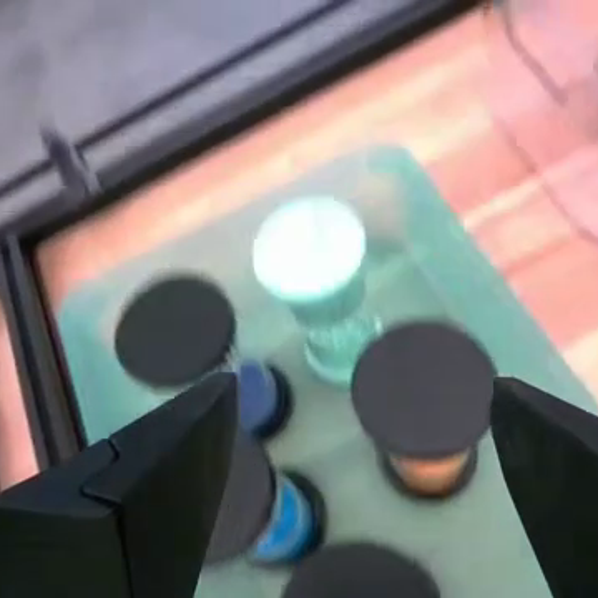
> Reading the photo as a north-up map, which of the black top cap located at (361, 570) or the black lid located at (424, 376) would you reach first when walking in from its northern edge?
The black lid.
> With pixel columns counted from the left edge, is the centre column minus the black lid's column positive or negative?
Negative.
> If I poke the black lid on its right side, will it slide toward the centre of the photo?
Yes.
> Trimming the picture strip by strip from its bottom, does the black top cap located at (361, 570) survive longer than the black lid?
No.
